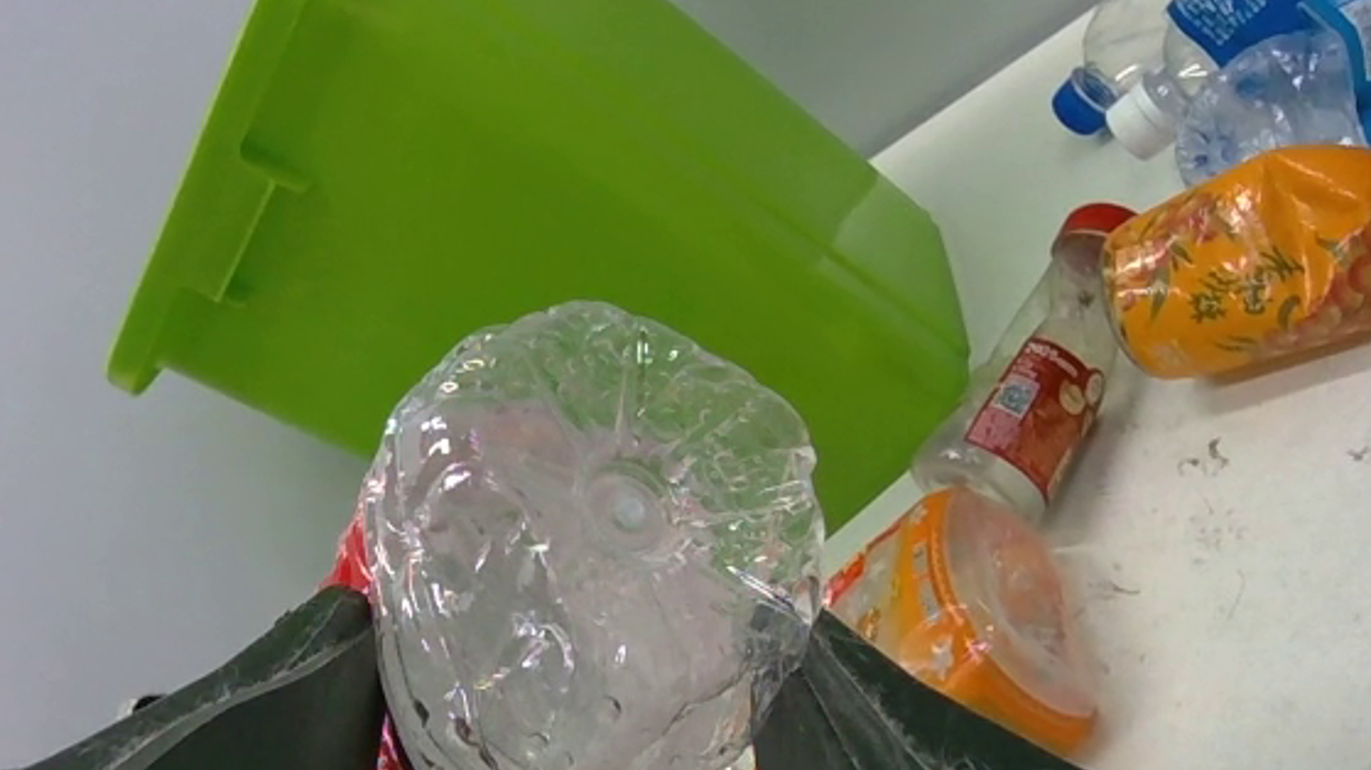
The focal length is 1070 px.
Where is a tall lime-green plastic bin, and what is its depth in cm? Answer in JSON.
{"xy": [494, 145], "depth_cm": 46.1}
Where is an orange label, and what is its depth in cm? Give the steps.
Position in the image: (1266, 268)
Opposite edges: (1233, 170), (1294, 351)
Apparent size = √((1294 - 1233)² + (351 - 170)²) = 191 px
Physical size ≈ 6.5 cm
Distance = focal length · physical size / apparent size = 1070 · 6.5 / 191 = 36.4 cm
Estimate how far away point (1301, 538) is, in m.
0.338
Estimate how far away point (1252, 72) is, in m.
0.393
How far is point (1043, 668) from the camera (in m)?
0.360
